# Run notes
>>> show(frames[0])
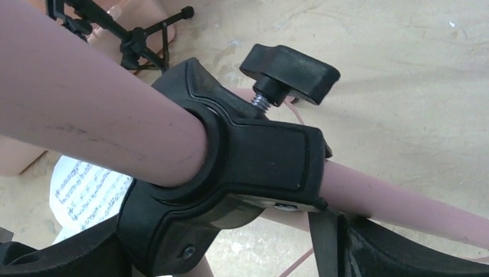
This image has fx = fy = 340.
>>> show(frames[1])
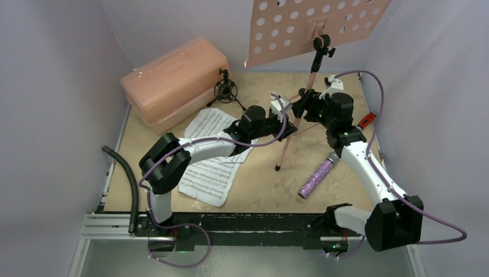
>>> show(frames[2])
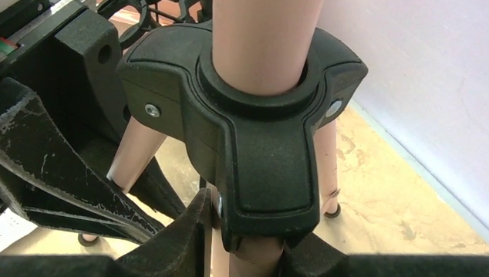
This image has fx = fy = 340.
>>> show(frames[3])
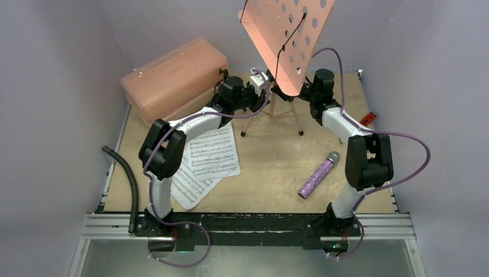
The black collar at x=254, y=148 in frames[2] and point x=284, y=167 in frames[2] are 0.9 cm apart.
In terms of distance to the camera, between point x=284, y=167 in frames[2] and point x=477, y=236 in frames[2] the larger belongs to point x=477, y=236 in frames[2].
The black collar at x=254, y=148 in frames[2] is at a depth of 8.5 cm.
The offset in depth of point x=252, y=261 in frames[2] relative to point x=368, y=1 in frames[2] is -34.4 cm.
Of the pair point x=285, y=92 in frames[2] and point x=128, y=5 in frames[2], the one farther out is point x=128, y=5 in frames[2].
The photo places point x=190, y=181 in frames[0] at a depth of 9.3 cm.
